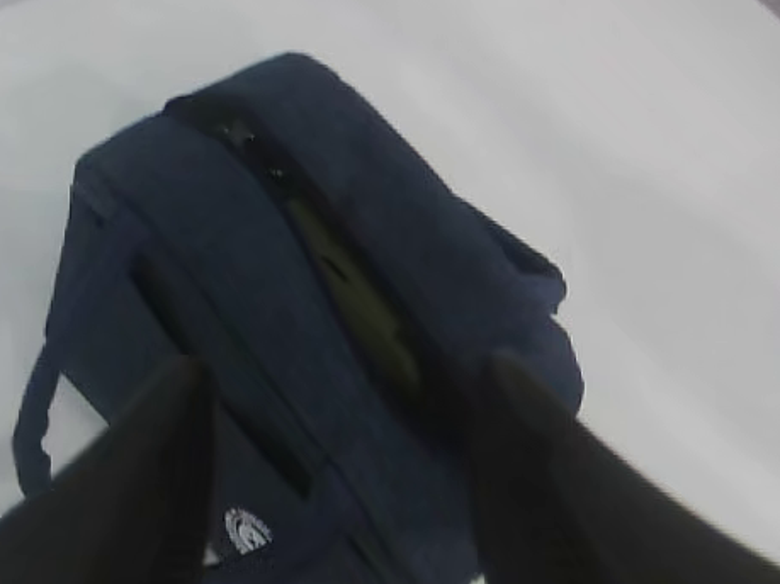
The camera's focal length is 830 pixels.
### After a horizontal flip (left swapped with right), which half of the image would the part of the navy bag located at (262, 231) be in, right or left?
right

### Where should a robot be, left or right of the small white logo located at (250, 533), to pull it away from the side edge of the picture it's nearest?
right

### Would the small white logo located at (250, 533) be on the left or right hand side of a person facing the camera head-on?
right

